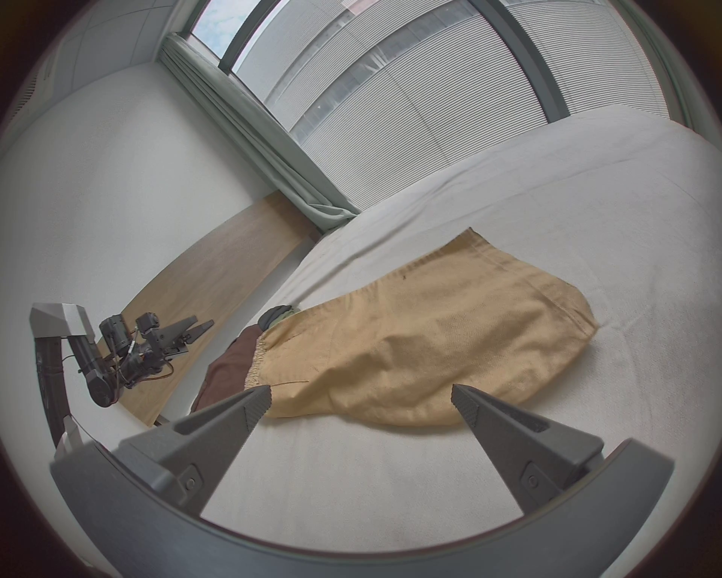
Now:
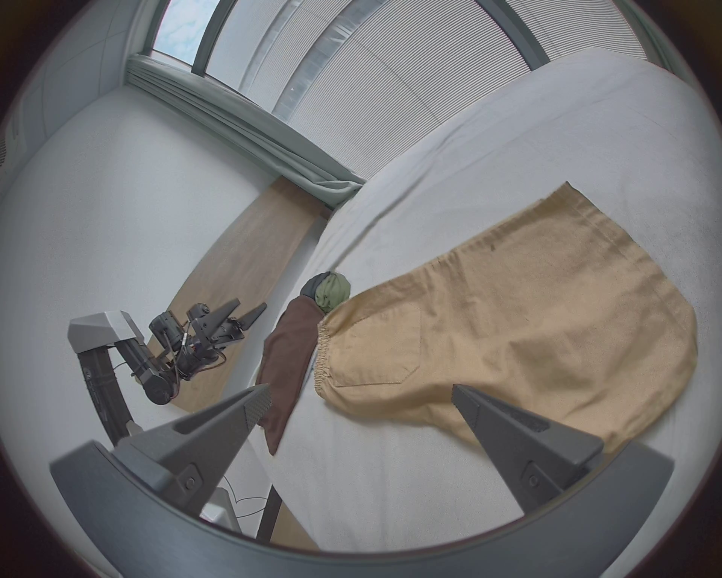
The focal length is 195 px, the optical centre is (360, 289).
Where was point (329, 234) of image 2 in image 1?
[310, 260]
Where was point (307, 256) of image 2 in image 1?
[283, 277]
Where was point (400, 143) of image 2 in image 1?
[401, 180]
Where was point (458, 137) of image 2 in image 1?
[457, 183]
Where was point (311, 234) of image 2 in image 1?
[294, 254]
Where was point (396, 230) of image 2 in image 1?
[365, 277]
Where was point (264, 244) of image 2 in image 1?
[243, 257]
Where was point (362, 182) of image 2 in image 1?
[357, 212]
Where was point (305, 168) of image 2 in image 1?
[302, 187]
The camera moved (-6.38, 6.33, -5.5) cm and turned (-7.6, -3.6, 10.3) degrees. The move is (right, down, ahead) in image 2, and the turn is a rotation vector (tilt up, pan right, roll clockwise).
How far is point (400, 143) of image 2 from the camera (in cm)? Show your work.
Same point in image 1: (401, 180)
Lens distortion: too large to triangulate
Depth: about 95.6 cm
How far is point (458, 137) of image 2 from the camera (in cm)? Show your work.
Same point in image 1: (457, 183)
Lens distortion: too large to triangulate
Depth: about 51.0 cm
